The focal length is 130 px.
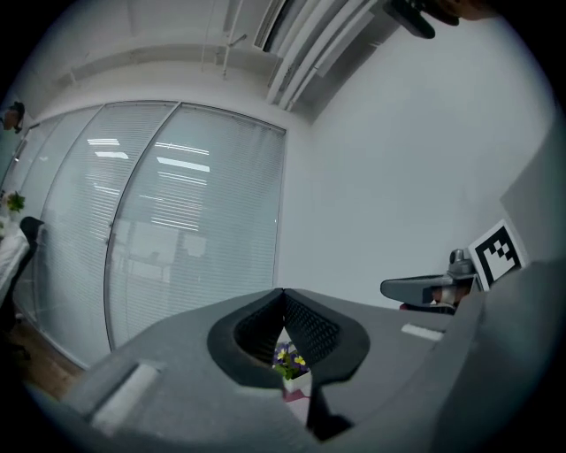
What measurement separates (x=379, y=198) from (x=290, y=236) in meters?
0.57

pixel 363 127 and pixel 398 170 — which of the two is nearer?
pixel 398 170

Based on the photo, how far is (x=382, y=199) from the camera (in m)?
0.54

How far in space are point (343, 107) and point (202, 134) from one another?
1.19 meters

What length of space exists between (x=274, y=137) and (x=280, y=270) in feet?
3.71

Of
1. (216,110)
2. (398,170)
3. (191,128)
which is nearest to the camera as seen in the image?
(398,170)

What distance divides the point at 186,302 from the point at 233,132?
1.26 meters

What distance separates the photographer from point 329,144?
0.98 meters

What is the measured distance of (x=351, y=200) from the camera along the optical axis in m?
0.71

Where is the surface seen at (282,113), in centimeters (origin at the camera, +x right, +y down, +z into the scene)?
(-1.0, -123.1, 120.6)

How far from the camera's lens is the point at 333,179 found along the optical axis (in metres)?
0.88

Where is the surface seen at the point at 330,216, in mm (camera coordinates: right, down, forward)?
(307, -65, 846)

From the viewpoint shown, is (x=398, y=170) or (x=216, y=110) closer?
(x=398, y=170)

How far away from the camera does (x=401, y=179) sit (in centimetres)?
45.9

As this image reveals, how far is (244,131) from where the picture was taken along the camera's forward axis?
987 millimetres

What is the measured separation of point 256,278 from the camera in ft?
2.51

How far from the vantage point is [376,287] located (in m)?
0.48

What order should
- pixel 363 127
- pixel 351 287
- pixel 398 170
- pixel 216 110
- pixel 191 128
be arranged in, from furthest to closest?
pixel 216 110 > pixel 191 128 > pixel 363 127 > pixel 351 287 > pixel 398 170

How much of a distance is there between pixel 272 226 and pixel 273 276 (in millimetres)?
320

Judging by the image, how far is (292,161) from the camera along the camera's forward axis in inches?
42.08

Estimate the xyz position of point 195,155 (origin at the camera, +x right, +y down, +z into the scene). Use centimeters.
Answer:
(-61.6, -50.0, 77.8)

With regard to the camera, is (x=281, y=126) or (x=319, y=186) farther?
(x=281, y=126)

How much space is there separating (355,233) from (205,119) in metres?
1.42
